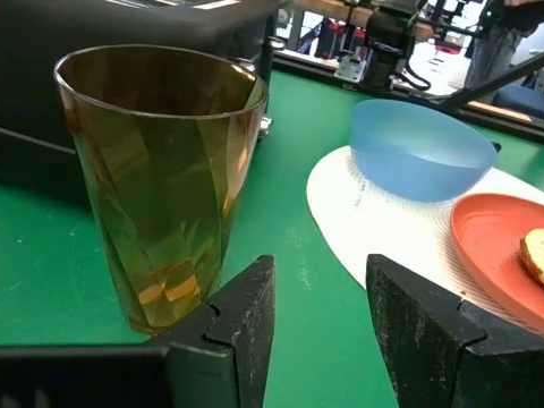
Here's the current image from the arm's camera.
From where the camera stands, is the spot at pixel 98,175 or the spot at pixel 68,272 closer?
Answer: the spot at pixel 98,175
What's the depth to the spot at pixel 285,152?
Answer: roughly 45.7 centimeters
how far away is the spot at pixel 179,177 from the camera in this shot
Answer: roughly 15.1 centimeters
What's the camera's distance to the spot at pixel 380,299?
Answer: roughly 9.2 centimeters
